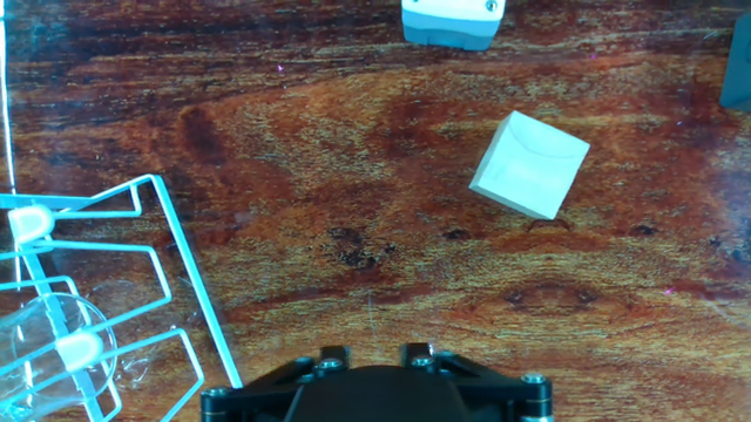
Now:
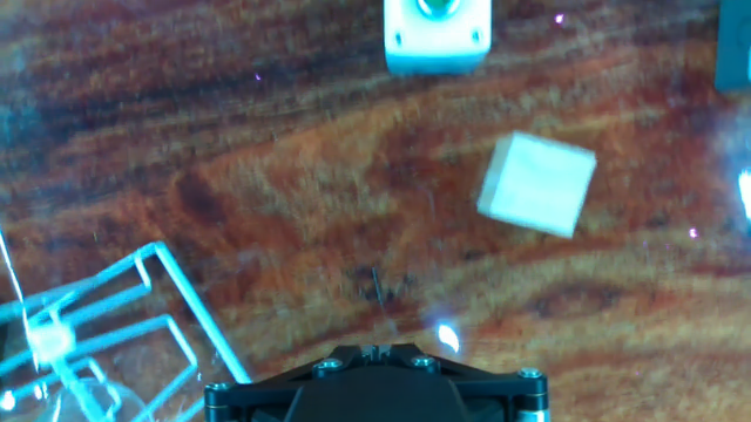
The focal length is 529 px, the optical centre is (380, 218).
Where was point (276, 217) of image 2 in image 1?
[272, 168]
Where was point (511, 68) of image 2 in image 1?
[522, 53]
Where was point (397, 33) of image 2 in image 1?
out of view
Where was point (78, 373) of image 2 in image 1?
[53, 285]
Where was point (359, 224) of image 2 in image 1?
[352, 186]
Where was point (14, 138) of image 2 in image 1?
[39, 49]
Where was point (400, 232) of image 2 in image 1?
[390, 201]
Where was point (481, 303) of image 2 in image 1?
[458, 285]
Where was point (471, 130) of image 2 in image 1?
[474, 107]
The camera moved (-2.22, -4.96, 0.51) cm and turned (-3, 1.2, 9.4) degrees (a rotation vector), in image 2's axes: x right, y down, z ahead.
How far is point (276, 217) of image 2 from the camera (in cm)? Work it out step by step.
Same point in image 1: (272, 168)
Lens distortion: small
With the camera's turn undone = (272, 168) rotated by (3, -1.2, -9.4) degrees = (251, 159)
Parallax in y = 159 - 217 = -58 px
Pixels from centre = 159 - 218 = -59 px
Depth = (focal length · move down - pixels from centre · move ahead) / parallax = (529 · (-4.96) - (-59) · 0.51) / (-58) = (-2623.84 - (-30.09)) / (-58) = -2593.75 / (-58) = 44.7 cm
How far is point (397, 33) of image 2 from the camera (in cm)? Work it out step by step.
Same point in image 1: out of view, so can't triangulate
Estimated depth ≈ 35.5 cm
